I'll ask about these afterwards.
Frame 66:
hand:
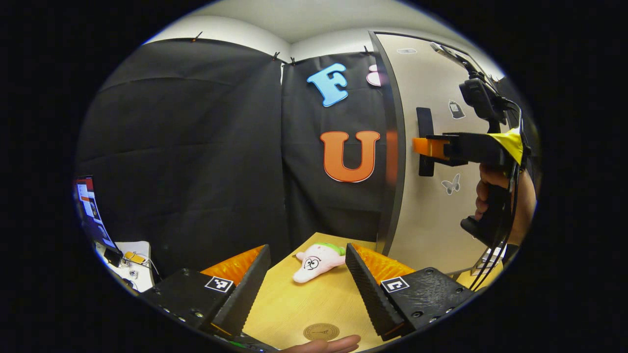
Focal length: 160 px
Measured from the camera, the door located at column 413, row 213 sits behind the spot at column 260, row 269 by 17 centimetres.
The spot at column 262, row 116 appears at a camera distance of 83 centimetres.
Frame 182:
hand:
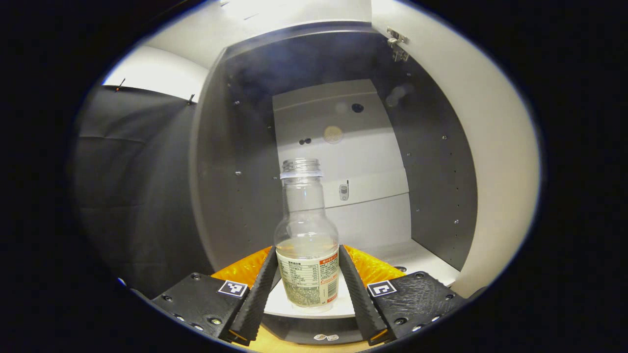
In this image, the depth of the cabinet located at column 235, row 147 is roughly 25 centimetres.
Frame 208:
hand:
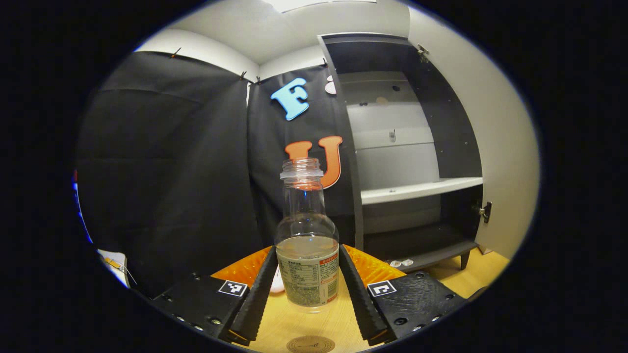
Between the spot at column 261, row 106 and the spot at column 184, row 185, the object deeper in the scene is the spot at column 261, row 106.
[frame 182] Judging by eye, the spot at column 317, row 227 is 10 centimetres from the camera.
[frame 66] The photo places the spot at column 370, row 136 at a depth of 77 centimetres.
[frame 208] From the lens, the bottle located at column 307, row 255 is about 9 centimetres away.
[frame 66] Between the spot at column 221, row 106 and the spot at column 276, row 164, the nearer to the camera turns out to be the spot at column 221, row 106.
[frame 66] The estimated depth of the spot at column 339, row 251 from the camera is 57 centimetres.
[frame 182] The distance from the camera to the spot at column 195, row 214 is 15 centimetres.
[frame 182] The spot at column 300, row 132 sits 44 centimetres from the camera.
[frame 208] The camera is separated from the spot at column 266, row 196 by 84 centimetres.
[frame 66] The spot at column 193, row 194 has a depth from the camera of 62 centimetres.
